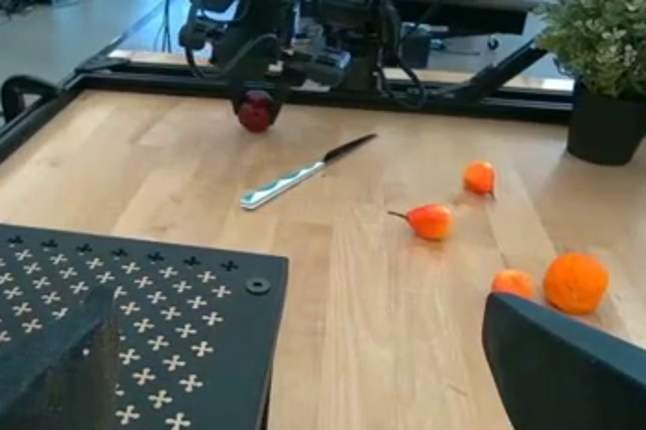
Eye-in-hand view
<question>Along the gripper's pointing direction, would the small orange fruit near <574, 279> lie beyond a 0.2 m advance? Write 1 for yes and 0 for no.</question>
<answer>1</answer>
<question>how far left-right is the small orange fruit near <574, 279> relative to the hand
No need to be exact.</question>
<answer>0.22 m right.</answer>
